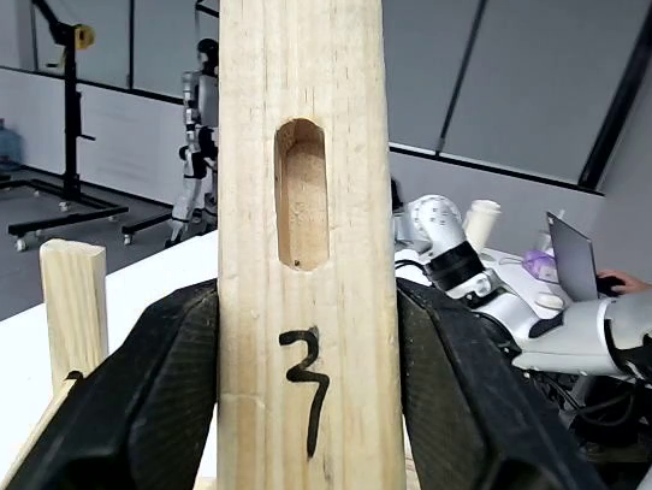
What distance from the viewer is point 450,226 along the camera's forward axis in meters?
0.407

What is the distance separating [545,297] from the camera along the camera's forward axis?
1010 mm

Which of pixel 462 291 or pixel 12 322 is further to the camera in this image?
pixel 12 322

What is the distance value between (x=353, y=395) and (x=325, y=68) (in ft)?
0.252

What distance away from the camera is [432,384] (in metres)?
0.069

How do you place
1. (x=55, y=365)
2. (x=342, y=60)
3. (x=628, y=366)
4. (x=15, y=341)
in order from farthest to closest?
(x=15, y=341) → (x=628, y=366) → (x=55, y=365) → (x=342, y=60)

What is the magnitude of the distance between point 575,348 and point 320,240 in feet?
1.291

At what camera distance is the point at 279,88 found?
9.0 centimetres

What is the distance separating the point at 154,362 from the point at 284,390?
0.029m

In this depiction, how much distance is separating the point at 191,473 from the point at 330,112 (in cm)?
8.3

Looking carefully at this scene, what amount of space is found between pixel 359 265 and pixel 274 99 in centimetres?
4.5

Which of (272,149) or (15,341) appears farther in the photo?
(15,341)

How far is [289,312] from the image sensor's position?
8.1 cm

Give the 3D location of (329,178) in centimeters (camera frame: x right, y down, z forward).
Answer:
(0.1, -1.6, 8.6)

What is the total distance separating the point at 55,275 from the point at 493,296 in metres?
0.423

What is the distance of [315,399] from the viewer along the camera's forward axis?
78mm

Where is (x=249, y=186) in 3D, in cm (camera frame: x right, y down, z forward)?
(-1.8, -1.4, 8.7)

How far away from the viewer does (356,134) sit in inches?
3.47

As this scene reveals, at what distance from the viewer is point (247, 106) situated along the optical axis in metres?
0.090

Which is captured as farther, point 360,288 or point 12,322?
point 12,322

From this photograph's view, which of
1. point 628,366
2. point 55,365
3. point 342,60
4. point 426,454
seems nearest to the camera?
point 426,454

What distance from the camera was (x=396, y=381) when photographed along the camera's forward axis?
80 millimetres

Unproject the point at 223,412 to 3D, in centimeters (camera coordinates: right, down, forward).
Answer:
(-2.3, 3.7, 8.0)
